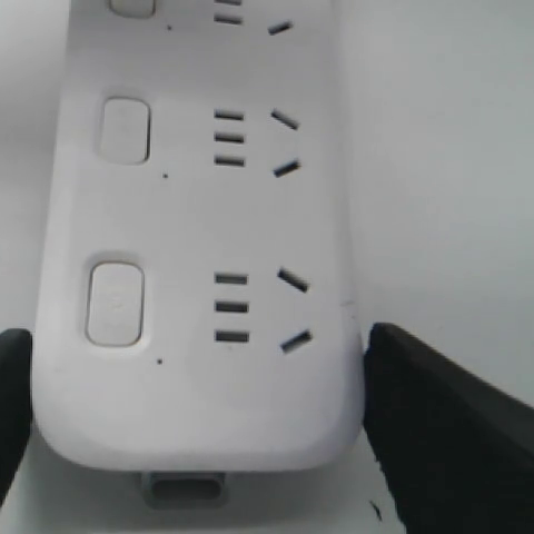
What's the straight-line gap from fingertip to the power strip at (199, 345)? Answer: 0.011 metres
